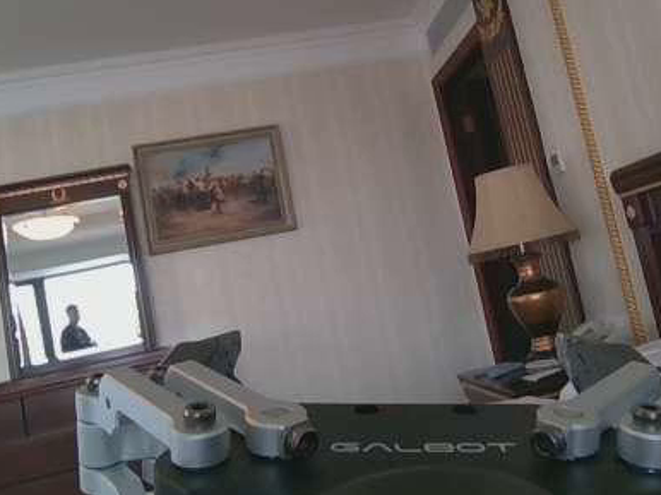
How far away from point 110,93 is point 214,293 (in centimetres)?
125.3

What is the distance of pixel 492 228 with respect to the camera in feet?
8.138

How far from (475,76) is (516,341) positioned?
4.832ft

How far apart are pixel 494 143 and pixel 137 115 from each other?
2.004 m

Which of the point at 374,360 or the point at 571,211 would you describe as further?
the point at 374,360

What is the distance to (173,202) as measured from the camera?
3696 mm

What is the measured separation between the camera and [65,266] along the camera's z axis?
3586mm

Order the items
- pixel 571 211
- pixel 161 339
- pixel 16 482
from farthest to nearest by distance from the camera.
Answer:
pixel 161 339 → pixel 16 482 → pixel 571 211

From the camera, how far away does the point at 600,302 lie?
2.476 metres

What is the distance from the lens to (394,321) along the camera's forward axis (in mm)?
3774

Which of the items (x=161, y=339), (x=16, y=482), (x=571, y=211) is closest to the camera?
(x=571, y=211)

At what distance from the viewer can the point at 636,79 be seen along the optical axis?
1.978m

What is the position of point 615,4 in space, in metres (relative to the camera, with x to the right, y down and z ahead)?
(0.900, -0.767, 2.007)

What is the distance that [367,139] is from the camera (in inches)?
151.66

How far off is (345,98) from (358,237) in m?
0.815

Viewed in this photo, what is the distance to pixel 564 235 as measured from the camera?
2.411 metres

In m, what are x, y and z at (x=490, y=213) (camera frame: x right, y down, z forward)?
(0.603, -0.130, 2.494)

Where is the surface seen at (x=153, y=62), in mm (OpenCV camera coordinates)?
(-989, -1038, 3729)

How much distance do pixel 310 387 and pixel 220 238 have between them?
94.2 centimetres

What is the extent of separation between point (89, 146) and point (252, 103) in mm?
913

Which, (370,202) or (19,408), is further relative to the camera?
(370,202)

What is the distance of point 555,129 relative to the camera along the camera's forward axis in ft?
8.377
